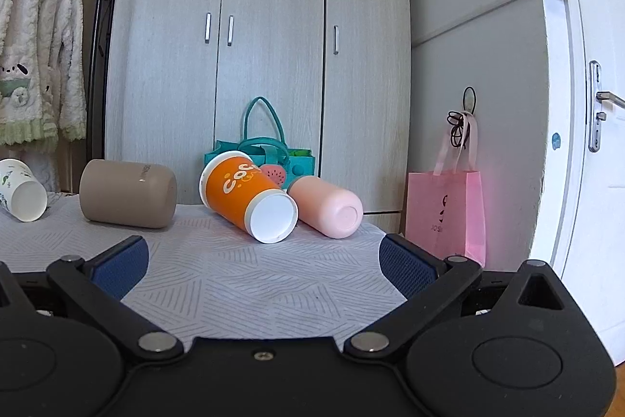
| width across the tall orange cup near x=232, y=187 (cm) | 7 |
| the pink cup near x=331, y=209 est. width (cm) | 6 |
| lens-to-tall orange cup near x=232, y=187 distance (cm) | 42 |
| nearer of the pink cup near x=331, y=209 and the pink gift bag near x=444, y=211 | pink cup |
